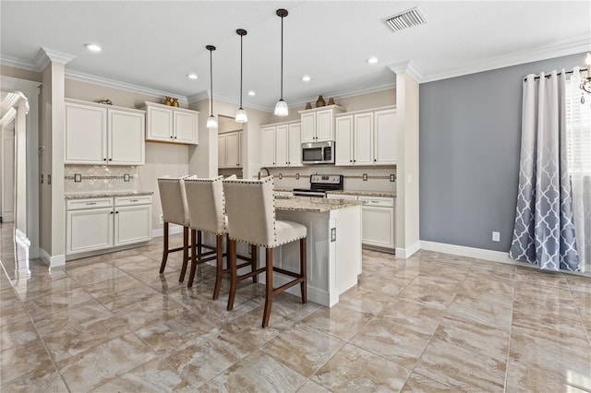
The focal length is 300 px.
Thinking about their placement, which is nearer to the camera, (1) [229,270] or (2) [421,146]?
(1) [229,270]

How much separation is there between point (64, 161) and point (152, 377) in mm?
3372

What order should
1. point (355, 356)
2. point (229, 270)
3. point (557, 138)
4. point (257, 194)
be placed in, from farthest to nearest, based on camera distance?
1. point (557, 138)
2. point (229, 270)
3. point (257, 194)
4. point (355, 356)

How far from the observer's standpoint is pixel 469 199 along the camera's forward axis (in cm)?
408

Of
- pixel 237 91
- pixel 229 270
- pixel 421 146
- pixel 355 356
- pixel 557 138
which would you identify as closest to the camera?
pixel 355 356

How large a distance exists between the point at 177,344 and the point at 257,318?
595 mm

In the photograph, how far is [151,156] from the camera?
5301mm

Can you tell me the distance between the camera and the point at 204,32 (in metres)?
3.14

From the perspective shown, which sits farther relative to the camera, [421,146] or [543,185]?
[421,146]

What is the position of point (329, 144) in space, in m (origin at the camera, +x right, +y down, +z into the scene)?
(0.57, -0.88, 5.05)

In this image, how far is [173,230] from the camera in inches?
223

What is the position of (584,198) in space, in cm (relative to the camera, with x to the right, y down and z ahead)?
(315, 3, 329)

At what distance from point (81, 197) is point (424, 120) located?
4.84 metres

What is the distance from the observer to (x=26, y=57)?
3729mm

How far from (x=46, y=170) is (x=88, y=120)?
0.84 meters

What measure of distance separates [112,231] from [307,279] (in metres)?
3.11

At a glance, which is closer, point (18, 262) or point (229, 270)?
point (229, 270)

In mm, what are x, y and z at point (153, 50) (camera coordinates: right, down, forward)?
(-1681, -1736, 3566)

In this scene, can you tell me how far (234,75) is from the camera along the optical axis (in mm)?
4473

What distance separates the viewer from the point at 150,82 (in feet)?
15.6

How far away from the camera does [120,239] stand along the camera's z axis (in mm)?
4332

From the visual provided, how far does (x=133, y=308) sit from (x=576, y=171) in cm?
468

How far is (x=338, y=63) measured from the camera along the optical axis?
3.98 m
